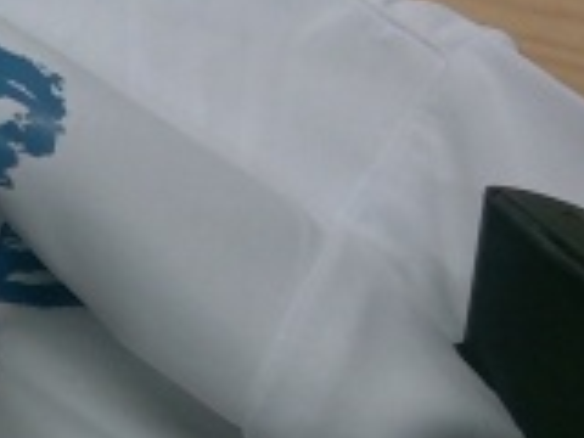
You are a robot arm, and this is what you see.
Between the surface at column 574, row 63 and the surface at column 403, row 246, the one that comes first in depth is the surface at column 403, row 246.
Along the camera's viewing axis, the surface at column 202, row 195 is 10 centimetres out.
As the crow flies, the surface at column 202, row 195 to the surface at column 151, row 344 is 2 centimetres.
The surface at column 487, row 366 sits 9 centimetres from the camera.
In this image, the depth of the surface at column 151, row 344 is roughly 9 centimetres.
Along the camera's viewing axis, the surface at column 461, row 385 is 9 centimetres out.
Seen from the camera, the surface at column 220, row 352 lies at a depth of 9 centimetres.
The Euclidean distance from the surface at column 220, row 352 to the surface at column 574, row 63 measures 9 centimetres.
